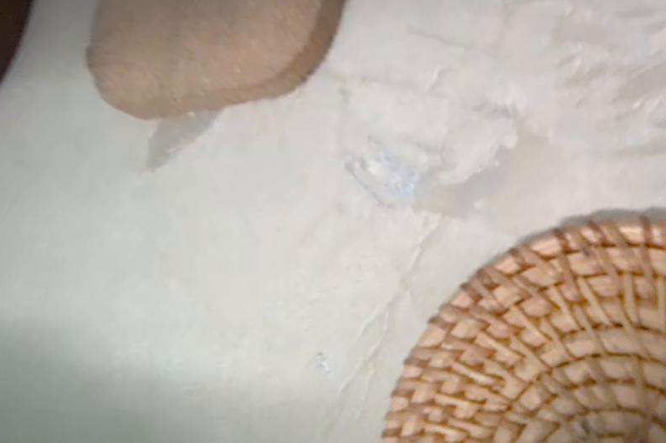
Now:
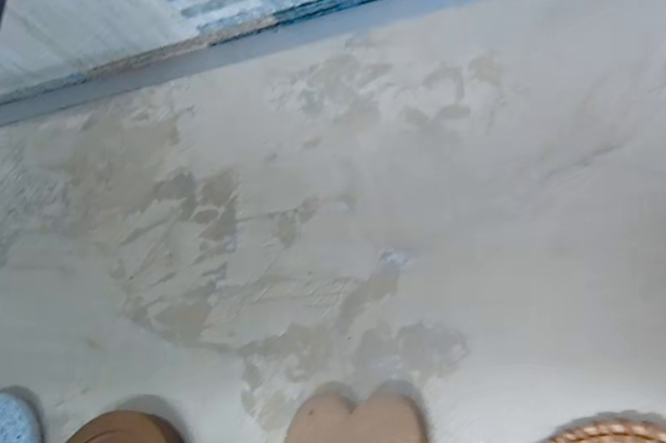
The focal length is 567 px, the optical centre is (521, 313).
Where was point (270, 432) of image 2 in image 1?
out of view
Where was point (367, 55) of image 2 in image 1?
out of view
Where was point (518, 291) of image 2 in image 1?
out of view
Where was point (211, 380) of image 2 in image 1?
out of view
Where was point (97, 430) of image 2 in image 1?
out of view
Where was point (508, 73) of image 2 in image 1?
out of view
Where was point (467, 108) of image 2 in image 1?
out of view
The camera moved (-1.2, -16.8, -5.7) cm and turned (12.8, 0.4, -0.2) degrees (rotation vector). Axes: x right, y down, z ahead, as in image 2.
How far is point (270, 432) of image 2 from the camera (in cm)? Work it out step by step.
Match in image 1: out of view, so can't triangulate
Depth ≈ 27.5 cm
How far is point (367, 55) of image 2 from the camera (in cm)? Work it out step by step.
Match in image 1: out of view, so can't triangulate
Depth ≈ 32.9 cm
